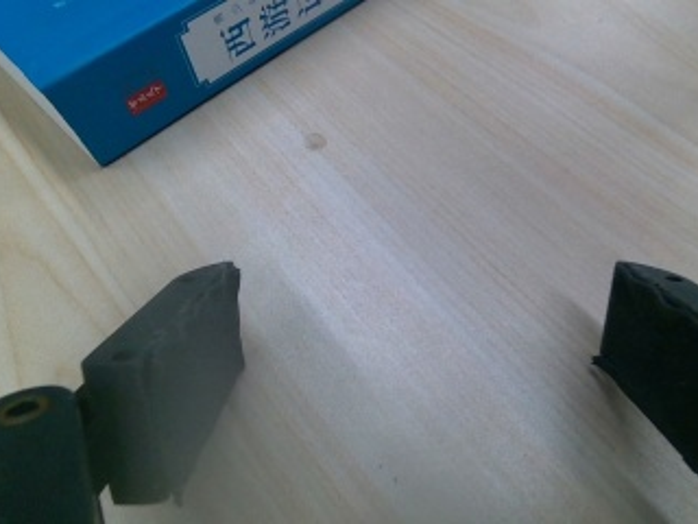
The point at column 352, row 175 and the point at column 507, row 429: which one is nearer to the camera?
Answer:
point at column 507, row 429
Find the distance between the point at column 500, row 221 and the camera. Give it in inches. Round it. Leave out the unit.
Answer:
5
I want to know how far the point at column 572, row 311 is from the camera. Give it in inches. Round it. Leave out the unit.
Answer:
4
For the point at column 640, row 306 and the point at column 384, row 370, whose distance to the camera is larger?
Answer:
point at column 384, row 370
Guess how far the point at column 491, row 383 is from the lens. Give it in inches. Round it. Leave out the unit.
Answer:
4
